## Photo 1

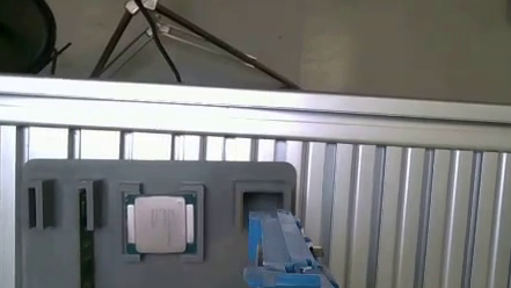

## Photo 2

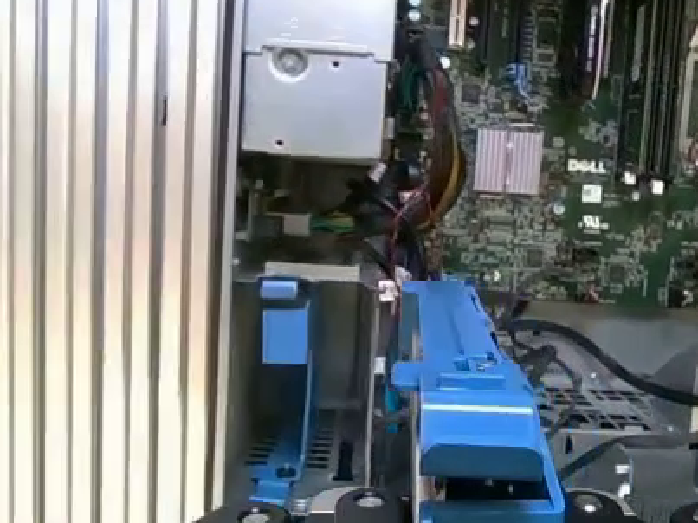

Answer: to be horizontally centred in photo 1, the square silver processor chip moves right.
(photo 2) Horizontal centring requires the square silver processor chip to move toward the left.
